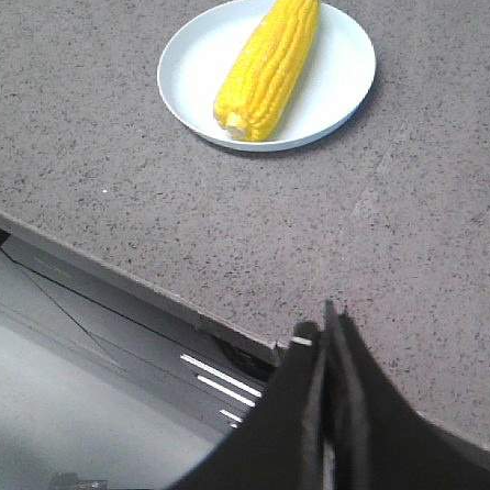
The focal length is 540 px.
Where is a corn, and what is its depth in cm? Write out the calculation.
Pixel: (253, 97)
Opposite edges: (245, 45), (299, 72)
Apparent size = sqrt((299 - 245)^2 + (72 - 45)^2) = 60 px
Real size ≈ 4.6 cm
Distance from the camera = focal length * real size / apparent size = 540 * 4.6 / 60 = 41.4 cm
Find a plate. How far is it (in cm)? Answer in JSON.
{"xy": [197, 58], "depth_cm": 48.3}
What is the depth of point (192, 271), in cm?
37.1
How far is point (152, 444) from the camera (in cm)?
114.9
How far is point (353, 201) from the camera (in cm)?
40.0
